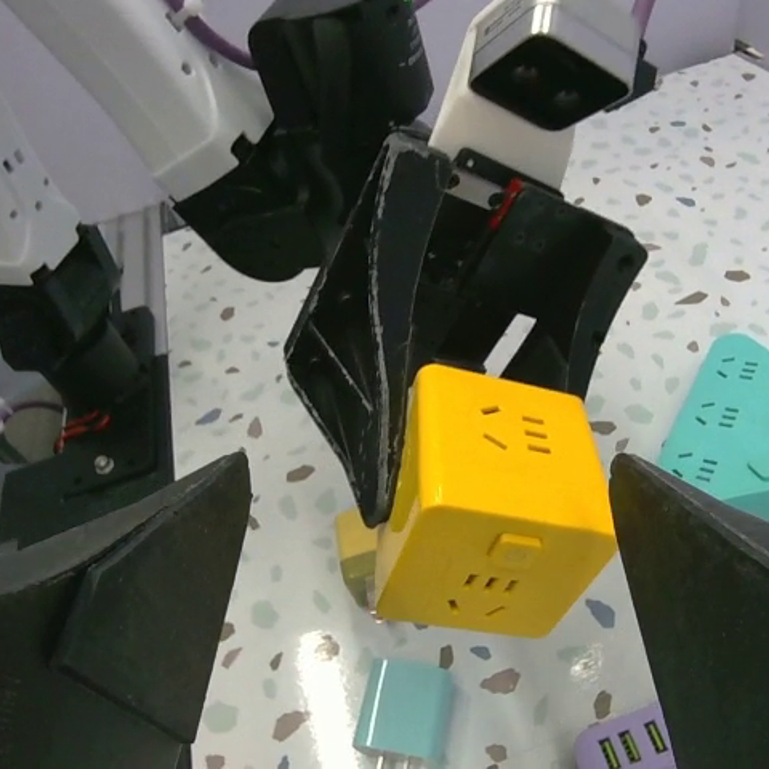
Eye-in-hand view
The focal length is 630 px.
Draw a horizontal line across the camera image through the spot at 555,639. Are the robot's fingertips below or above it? Above
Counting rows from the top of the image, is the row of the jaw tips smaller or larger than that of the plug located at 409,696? Smaller
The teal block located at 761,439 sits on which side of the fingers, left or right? Right
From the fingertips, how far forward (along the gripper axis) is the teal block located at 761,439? 12.6 cm
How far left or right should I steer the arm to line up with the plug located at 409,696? Left 1.1 cm
